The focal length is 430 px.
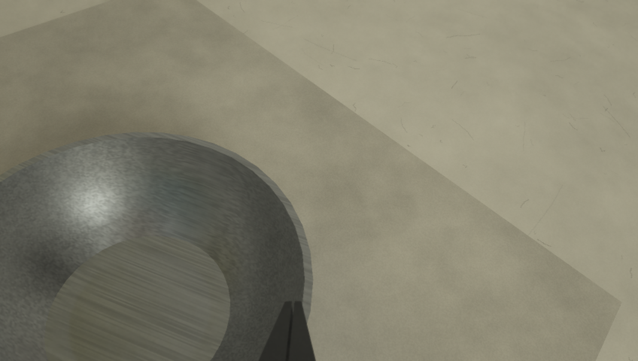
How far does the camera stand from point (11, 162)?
0.21 meters

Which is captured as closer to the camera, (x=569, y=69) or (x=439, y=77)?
(x=439, y=77)

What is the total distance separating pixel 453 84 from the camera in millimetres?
302

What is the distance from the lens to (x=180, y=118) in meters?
0.25

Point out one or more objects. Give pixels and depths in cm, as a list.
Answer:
- bowl [145, 253]: 18.9 cm

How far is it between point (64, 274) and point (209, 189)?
68 millimetres

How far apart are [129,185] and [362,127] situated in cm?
13.6

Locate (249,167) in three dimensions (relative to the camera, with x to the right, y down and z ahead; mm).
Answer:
(-29, -6, 179)

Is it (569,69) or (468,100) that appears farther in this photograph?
(569,69)

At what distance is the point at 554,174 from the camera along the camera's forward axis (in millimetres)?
260

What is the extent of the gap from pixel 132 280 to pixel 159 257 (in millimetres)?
14

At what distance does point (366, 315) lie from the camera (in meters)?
0.19

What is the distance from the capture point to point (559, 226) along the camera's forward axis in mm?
236

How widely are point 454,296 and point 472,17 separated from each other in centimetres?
26.2

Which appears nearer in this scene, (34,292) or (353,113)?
(34,292)

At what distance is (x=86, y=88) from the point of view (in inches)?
9.91

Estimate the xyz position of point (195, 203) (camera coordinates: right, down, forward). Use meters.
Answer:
(-0.056, 0.010, 0.194)

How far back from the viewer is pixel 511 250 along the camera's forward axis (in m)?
0.22
